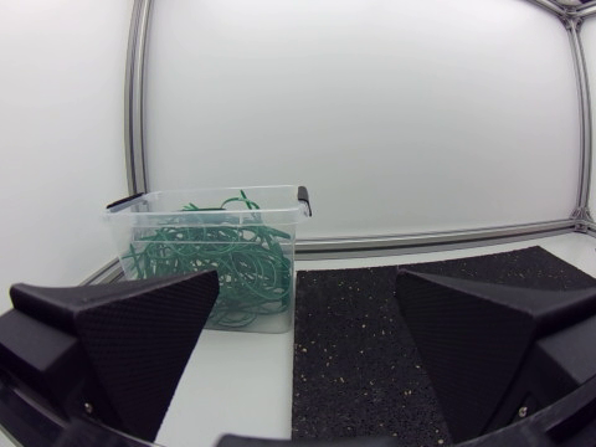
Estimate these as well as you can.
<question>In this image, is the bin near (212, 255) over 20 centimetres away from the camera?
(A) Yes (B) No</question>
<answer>A</answer>
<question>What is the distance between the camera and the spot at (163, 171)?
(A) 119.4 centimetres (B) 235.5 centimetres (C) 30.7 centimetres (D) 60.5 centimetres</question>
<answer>D</answer>
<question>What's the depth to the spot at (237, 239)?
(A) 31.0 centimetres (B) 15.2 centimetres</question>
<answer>A</answer>
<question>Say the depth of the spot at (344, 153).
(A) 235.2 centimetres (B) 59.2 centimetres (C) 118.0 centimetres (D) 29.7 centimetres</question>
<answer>B</answer>
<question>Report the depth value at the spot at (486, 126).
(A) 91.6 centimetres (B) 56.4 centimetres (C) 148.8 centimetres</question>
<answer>B</answer>
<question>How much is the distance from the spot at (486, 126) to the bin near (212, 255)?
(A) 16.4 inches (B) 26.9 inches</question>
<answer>B</answer>
